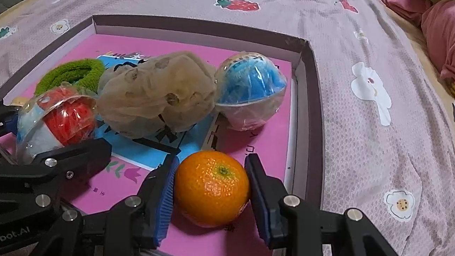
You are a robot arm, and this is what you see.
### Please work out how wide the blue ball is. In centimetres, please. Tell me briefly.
4.5 cm

